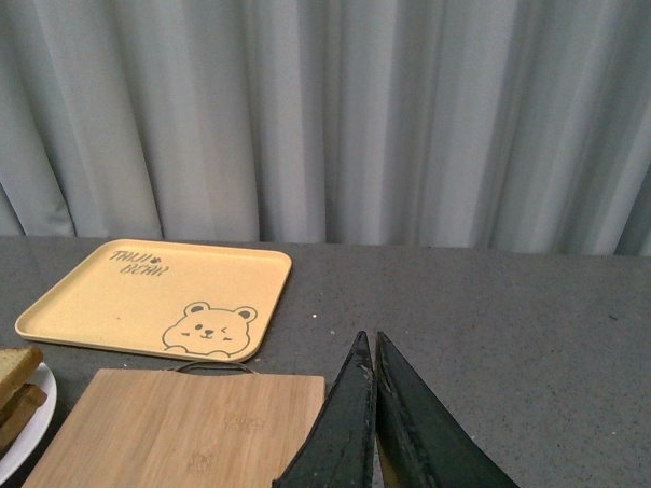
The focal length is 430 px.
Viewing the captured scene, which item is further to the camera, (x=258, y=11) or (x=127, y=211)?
(x=127, y=211)

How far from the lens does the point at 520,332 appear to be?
0.52 m

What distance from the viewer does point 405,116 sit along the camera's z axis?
24.54 inches

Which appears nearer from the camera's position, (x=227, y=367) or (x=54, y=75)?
(x=227, y=367)

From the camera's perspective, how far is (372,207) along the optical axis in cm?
68.3

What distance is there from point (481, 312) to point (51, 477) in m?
0.48

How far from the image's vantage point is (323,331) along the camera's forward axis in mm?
523

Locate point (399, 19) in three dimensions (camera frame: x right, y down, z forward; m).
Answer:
(0.094, -0.285, 0.544)

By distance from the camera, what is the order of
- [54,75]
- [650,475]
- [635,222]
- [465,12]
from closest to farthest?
1. [650,475]
2. [465,12]
3. [54,75]
4. [635,222]

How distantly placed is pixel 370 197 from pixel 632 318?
1.263ft

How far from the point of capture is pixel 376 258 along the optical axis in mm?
675

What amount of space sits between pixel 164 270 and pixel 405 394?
2.018 ft

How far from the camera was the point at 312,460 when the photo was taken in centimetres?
6.2

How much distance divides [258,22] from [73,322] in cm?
45.3

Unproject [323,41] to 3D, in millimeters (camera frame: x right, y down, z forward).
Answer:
(-2, -273, 578)

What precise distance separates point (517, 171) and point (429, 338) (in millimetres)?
330

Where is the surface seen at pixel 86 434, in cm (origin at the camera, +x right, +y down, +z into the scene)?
(-21.5, 17.2, 38.1)

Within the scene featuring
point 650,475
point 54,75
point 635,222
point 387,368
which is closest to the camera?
point 387,368

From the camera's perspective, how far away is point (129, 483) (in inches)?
13.44

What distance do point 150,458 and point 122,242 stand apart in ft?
1.40

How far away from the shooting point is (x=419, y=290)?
596 mm

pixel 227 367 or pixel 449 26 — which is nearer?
pixel 227 367

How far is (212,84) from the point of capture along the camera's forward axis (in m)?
0.57
